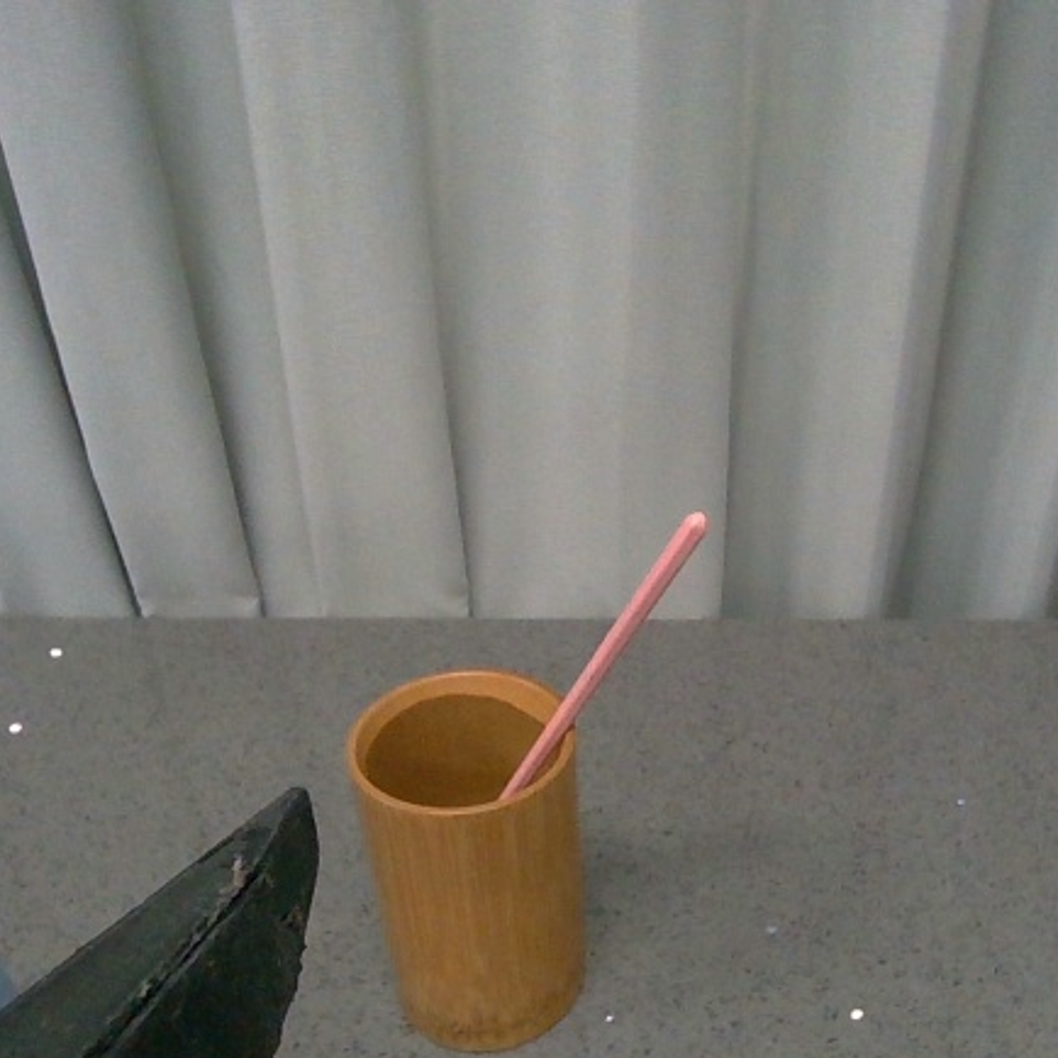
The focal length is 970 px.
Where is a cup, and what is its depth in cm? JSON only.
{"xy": [476, 871], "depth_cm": 32.7}
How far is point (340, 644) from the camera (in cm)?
62.1
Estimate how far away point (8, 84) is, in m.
0.468
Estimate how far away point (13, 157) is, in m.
0.486
